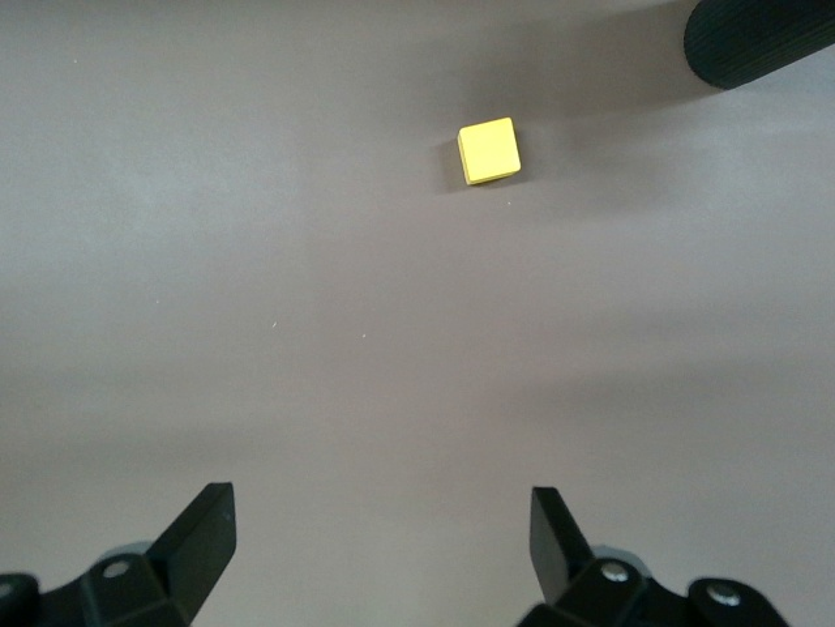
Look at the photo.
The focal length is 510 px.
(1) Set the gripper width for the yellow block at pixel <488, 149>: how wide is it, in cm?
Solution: Just about 5.1 centimeters.
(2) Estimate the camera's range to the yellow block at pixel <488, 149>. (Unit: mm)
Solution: 469 millimeters or so.
